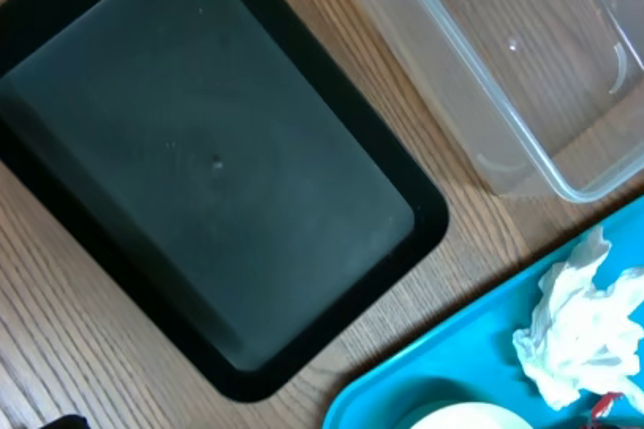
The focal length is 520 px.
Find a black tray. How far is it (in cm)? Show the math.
Position in the image: (174, 117)
Edges: (85, 244), (310, 36)
Size in the image = sqrt((310 - 85)^2 + (244 - 36)^2) = 306 px
Real size: about 20.4 cm
Distance from the camera = focal length * real size / size in the image = 520 * 20.4 / 306 = 34.7 cm
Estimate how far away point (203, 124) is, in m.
0.342
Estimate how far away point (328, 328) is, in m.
0.356
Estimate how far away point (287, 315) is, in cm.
35.5
